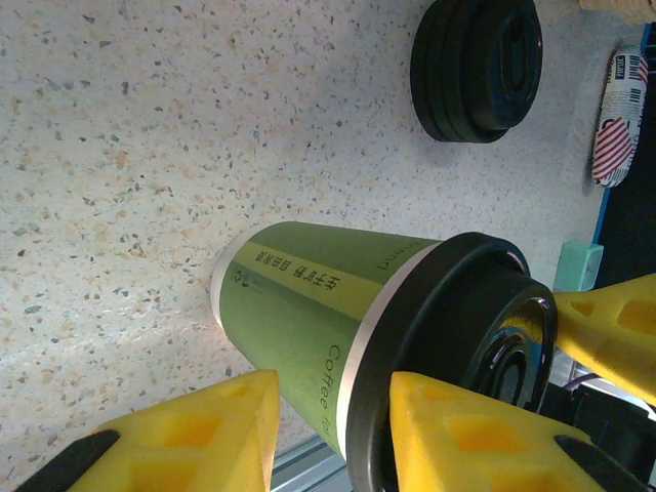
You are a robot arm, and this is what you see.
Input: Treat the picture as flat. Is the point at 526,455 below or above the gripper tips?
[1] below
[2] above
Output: 1
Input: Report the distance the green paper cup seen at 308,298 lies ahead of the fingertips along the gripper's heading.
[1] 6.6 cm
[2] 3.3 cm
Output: 2
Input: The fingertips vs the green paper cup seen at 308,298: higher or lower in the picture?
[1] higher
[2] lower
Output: 2
